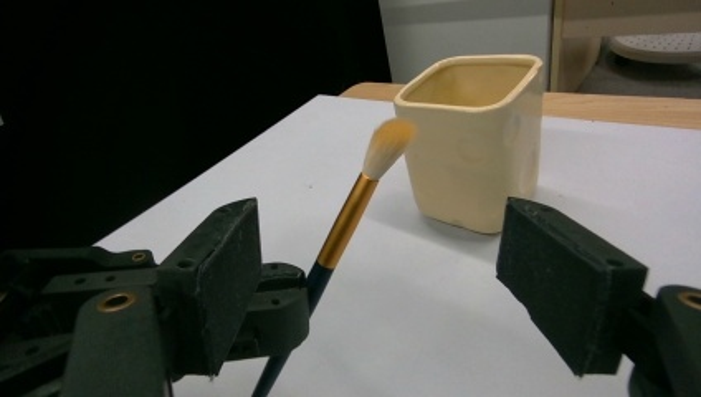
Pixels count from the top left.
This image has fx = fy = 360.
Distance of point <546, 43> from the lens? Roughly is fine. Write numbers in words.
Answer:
One thousand two hundred thirty-six millimetres
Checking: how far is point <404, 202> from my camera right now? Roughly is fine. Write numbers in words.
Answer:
Three hundred thirty-one millimetres
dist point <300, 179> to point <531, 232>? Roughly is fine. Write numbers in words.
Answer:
Three hundred forty-one millimetres
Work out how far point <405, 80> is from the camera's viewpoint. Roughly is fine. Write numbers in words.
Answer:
One thousand six hundred sixty millimetres
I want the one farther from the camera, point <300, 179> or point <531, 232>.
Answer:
Point <300, 179>
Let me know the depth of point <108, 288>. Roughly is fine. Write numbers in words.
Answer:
One hundred twenty-six millimetres
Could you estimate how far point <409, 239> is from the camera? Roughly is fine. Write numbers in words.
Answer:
Two hundred ninety-three millimetres
